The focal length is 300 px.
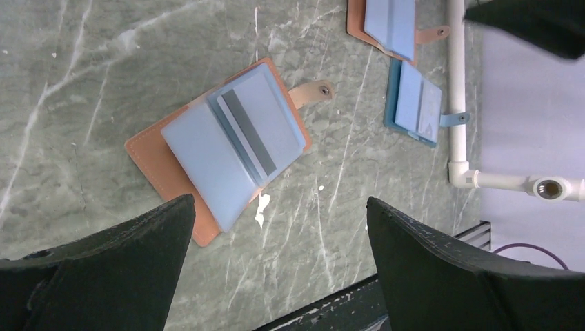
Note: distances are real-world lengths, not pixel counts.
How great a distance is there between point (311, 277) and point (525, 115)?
629mm

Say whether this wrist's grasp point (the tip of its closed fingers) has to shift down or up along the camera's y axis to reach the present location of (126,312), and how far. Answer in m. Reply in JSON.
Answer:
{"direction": "down", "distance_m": 0.026}

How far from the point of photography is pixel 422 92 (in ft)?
1.553

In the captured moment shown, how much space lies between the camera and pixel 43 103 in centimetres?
18.8

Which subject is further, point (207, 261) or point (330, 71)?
point (330, 71)

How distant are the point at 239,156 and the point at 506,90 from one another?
0.695m

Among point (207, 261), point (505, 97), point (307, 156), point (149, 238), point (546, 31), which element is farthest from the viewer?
point (505, 97)

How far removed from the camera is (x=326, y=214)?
0.356 meters

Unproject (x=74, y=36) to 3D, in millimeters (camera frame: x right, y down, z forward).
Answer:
(-145, -88, 197)

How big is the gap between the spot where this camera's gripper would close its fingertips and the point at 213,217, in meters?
0.102

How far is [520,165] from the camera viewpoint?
66.4 cm

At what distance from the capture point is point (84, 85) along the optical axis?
20.2 centimetres

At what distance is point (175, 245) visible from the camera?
125 millimetres

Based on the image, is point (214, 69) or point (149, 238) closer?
point (149, 238)

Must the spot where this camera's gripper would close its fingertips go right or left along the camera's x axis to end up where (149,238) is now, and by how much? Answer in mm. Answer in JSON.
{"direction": "left", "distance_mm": 43}

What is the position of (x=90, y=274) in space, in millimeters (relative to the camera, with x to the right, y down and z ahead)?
(-50, 26, 72)

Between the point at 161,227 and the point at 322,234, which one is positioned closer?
the point at 161,227

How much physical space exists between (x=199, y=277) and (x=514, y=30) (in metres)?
0.311

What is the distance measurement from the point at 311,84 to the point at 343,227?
0.598ft

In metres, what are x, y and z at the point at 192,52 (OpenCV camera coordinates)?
(-0.083, -0.096, 0.247)

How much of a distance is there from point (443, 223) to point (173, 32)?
0.542 m

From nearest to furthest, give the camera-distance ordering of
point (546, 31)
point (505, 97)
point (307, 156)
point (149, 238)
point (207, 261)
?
point (149, 238), point (546, 31), point (207, 261), point (307, 156), point (505, 97)

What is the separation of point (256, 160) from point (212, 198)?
6.3 cm

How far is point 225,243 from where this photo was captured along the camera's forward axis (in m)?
0.274

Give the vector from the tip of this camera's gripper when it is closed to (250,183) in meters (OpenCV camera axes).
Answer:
(-0.031, -0.003, 0.122)

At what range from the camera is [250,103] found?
268mm

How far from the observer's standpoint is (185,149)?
0.697ft
